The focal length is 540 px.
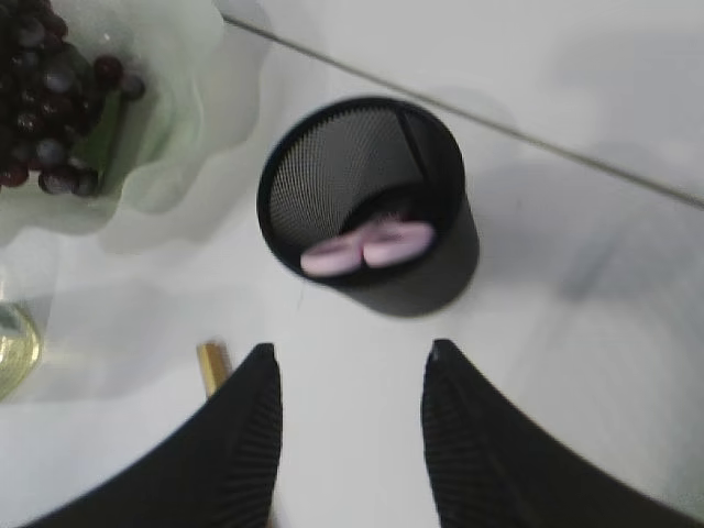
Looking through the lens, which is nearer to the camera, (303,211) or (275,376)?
(275,376)

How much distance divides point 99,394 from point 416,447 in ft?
0.658

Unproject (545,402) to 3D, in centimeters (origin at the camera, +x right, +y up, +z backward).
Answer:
(9.2, -7.7, -26.2)

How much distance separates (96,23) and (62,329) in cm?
21.8

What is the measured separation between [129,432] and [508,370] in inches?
8.84

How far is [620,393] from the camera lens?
25.3 cm

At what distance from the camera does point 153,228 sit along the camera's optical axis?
35.7 cm

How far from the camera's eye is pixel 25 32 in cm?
32.0

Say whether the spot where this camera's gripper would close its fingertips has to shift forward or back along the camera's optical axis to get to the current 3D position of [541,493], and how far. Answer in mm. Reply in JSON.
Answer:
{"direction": "back", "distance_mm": 55}

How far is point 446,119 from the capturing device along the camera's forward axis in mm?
313

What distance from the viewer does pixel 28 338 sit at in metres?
0.350

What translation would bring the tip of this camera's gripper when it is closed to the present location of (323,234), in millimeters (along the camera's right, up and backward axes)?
(-14, 30, -144)

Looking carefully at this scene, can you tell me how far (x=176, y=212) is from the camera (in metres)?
0.354

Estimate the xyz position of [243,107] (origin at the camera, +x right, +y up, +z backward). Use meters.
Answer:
(-0.074, 0.090, -0.360)

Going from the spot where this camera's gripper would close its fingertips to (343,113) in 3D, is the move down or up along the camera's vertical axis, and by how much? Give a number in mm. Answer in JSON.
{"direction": "up", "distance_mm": 77}

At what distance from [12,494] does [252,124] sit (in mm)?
279

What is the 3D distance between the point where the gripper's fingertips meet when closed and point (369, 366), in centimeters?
17.5

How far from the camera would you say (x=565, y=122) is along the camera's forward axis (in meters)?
0.292

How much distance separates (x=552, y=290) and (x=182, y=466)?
0.235 meters

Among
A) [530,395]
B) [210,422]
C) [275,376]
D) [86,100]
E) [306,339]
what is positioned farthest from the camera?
[86,100]

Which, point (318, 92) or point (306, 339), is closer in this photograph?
point (306, 339)

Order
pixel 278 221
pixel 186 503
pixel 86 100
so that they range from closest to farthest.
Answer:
pixel 186 503
pixel 278 221
pixel 86 100

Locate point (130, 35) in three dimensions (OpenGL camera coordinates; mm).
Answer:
(-162, 150, -394)

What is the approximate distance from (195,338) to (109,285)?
0.077m

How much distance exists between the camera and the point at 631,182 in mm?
274

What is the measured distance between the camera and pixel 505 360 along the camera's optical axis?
271 mm

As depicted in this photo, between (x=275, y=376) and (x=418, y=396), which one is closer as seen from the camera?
(x=275, y=376)
